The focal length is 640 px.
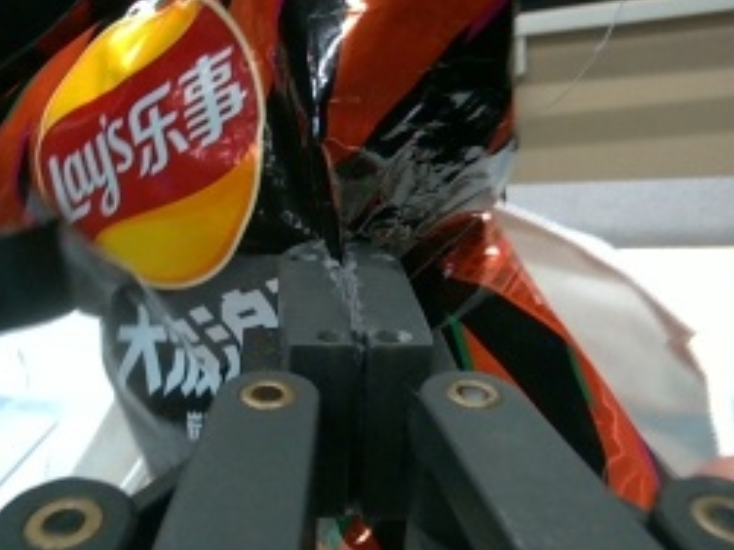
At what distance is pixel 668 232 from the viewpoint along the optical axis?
6.673ft

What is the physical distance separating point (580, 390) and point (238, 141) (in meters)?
0.088

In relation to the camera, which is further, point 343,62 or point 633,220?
point 633,220

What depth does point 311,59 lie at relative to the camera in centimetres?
10.0

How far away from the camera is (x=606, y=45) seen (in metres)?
1.407

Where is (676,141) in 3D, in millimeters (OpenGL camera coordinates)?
(680, 295, -1484)

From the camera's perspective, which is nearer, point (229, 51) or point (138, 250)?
point (229, 51)

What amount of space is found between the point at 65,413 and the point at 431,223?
1.117ft

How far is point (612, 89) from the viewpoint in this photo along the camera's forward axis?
145.0 centimetres

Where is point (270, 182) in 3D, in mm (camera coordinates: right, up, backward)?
(-18, 17, -116)

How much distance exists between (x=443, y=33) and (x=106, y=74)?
76 mm

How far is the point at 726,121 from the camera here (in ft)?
4.742

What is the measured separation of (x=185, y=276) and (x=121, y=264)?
0.021 m

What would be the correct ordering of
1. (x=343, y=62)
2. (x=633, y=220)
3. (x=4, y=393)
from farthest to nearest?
1. (x=633, y=220)
2. (x=4, y=393)
3. (x=343, y=62)

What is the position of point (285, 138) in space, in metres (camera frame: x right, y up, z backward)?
(-0.015, 0.024, -0.111)

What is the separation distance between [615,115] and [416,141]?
4.932ft

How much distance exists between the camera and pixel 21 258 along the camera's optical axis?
0.473ft

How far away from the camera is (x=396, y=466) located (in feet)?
0.290

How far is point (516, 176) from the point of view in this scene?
1587 millimetres

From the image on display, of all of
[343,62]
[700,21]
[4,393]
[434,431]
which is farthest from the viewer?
[700,21]

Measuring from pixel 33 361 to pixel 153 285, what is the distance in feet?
1.238

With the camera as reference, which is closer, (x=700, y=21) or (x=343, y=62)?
(x=343, y=62)

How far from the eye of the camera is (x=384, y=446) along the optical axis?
0.287 ft
